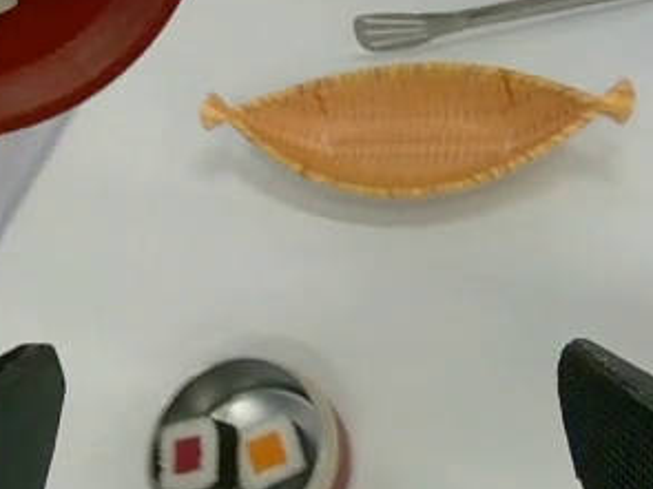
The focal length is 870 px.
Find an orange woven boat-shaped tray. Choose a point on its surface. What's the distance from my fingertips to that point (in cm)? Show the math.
Where the fingertips would meet: pixel (302, 365), depth ≈ 14.9 cm
Orange woven boat-shaped tray: pixel (401, 129), depth ≈ 61.2 cm
Ahead = object depth - fingertip depth = 61.2 - 14.9 = 46.3 cm
Right of the fingertips ≈ 7.3 cm
Down from the fingertips ≈ -10.7 cm
Total distance = √(ahead² + right² + down²) = √(46.3² + 7.3² + (-10.7)²) = 48.1 cm
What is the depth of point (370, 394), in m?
0.536
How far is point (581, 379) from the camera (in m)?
0.139
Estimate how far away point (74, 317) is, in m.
0.642
